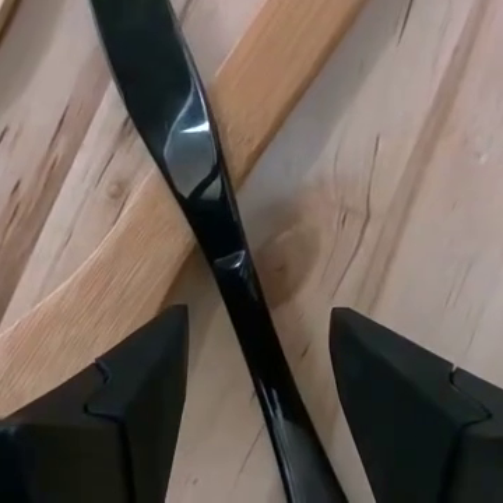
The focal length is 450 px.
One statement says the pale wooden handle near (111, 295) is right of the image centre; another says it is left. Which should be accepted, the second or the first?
the second
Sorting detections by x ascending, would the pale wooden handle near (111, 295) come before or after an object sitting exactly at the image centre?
before
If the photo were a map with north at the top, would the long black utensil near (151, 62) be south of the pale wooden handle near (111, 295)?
no
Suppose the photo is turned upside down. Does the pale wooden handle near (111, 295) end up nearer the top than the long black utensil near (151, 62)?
yes
